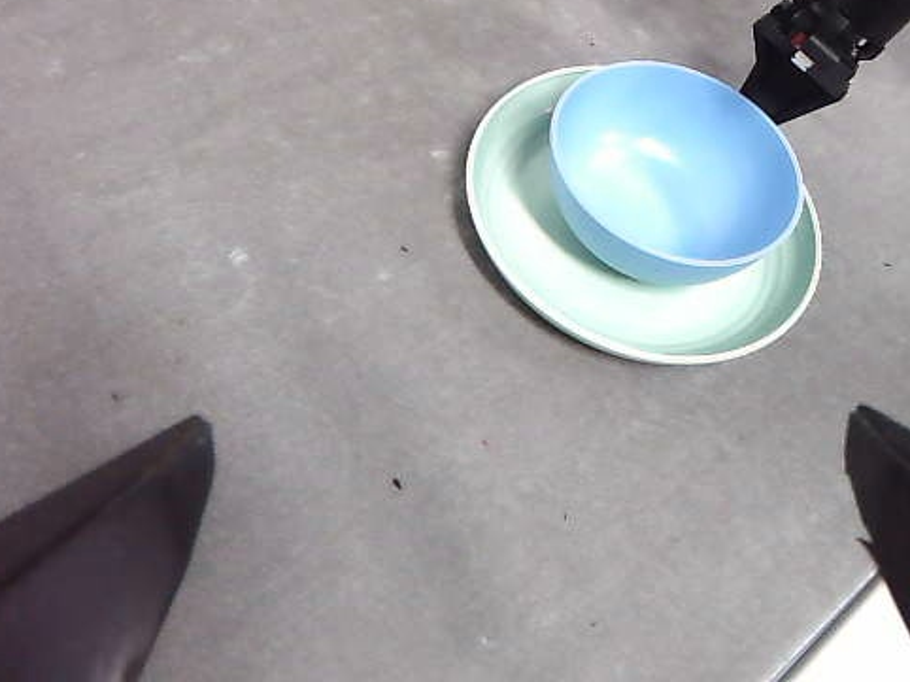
(1) Tapping the green plate at column 727, row 318 on its right edge sends it which way, away from the centre or toward the centre of the image?
Solution: Toward the centre
(2) Someone directly behind the camera, looking where it looks, wants to face the green plate at column 727, row 318. Should they turn right or left?
Solution: Right
